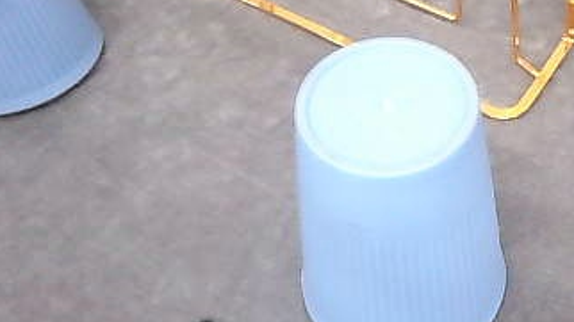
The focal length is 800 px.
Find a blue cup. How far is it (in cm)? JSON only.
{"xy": [403, 262], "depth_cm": 25.8}
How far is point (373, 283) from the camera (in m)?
0.266
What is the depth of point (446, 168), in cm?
23.7
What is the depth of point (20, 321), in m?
0.326
